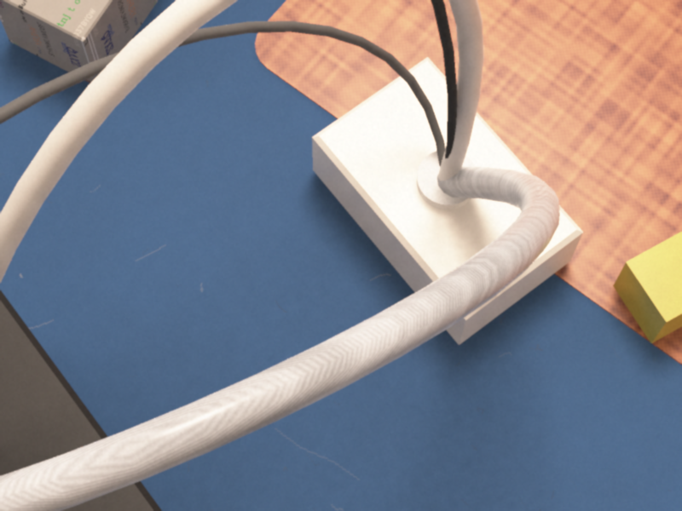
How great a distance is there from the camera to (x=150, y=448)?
322 mm

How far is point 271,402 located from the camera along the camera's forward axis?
1.084ft

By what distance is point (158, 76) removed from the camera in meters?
0.607

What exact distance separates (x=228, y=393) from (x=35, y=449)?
0.138m

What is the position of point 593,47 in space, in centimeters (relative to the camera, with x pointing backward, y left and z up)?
(-61.3, -10.5, 8.7)

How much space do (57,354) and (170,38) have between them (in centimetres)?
26.6

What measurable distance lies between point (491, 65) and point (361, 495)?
7.39 inches

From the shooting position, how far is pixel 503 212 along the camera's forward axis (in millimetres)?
548

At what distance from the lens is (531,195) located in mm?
446

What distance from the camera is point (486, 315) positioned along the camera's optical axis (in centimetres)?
55.4

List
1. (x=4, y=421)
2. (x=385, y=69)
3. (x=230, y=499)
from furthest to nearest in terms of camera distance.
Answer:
(x=385, y=69) > (x=230, y=499) > (x=4, y=421)

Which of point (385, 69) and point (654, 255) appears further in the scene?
point (385, 69)

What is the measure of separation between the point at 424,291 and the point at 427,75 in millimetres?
220

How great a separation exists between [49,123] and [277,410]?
301 mm

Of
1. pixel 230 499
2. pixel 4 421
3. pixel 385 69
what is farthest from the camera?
pixel 385 69

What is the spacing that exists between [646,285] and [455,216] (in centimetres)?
7.6

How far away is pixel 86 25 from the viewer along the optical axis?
22.44 inches

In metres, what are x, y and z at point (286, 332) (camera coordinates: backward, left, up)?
(-0.569, 0.021, -0.030)

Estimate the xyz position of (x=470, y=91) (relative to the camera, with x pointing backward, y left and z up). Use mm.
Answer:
(-465, -41, 52)

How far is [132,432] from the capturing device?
325 mm

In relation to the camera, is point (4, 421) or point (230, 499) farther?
point (230, 499)

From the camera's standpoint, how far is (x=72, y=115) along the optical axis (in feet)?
1.098

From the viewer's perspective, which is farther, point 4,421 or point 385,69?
point 385,69
